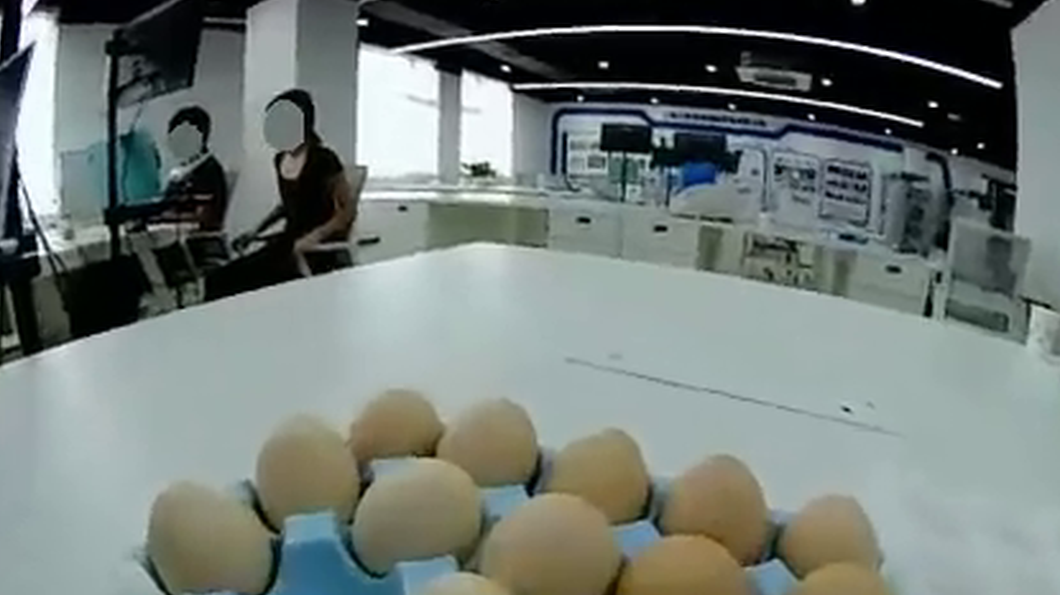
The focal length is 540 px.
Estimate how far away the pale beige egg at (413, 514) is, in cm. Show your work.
Actual size ≈ 4.1 cm
Endpoints: (354, 524), (481, 504)
Apparent size = √((481 - 354)² + (524 - 504)²) = 129 px
Depth = focal length × actual size / apparent size = 540 × 4.1 / 129 = 17.2 cm
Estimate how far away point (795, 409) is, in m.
0.36
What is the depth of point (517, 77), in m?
5.71
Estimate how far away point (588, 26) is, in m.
4.63
